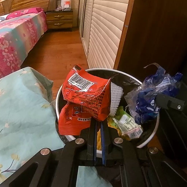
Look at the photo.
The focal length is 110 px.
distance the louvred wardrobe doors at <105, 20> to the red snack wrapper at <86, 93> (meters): 0.526
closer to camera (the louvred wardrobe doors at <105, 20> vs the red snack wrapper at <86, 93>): red snack wrapper
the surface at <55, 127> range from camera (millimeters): 170
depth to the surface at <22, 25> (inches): 27.6
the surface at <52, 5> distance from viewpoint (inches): 48.2
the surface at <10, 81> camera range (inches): 8.9
